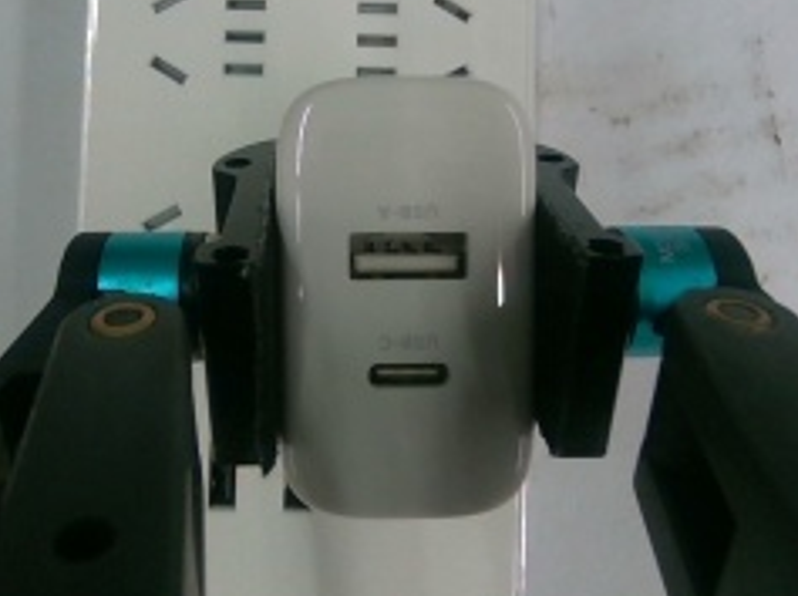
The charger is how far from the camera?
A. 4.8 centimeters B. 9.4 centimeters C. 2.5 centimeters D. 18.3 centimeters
B

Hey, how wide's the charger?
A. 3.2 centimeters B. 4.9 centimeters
A

